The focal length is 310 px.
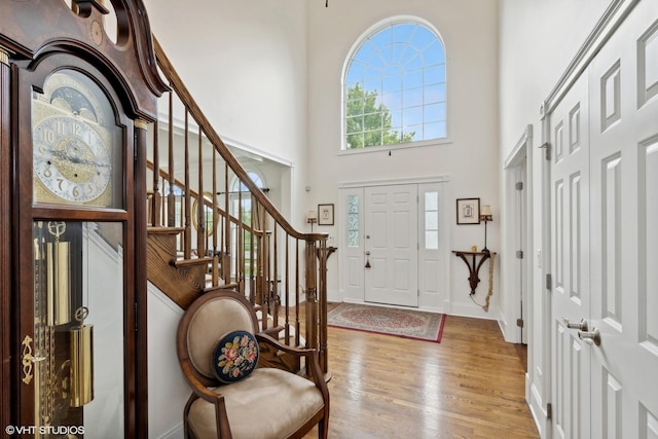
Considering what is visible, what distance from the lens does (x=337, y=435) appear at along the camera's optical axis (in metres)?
1.99

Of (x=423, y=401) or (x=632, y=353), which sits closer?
(x=632, y=353)

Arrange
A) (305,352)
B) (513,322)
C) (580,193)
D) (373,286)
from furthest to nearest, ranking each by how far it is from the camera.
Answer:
1. (373,286)
2. (513,322)
3. (305,352)
4. (580,193)

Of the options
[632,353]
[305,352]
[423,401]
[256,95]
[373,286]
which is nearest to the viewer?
[632,353]

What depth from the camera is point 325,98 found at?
562 centimetres

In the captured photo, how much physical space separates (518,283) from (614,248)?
2.68 m

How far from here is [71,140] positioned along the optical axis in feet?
3.28

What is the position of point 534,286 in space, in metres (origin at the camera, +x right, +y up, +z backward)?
(1.54, -0.50, -2.37)

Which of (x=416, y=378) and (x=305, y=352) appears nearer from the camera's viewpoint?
(x=305, y=352)

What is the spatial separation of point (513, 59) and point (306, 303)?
314cm

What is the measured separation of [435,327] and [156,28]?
450 centimetres

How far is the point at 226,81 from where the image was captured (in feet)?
12.6

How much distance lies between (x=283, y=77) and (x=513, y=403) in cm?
497

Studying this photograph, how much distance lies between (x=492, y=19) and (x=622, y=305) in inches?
190

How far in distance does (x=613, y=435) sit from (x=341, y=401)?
1656mm

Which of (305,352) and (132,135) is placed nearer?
(132,135)

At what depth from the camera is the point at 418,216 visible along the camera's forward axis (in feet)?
16.1

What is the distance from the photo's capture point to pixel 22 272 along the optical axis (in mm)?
816

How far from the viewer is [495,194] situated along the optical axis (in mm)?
4461

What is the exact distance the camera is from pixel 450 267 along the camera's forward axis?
471cm

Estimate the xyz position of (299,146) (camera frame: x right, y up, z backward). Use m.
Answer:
(-0.51, 1.27, -5.46)

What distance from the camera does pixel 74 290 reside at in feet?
3.39

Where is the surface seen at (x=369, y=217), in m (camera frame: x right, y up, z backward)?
(0.68, 0.03, -5.25)
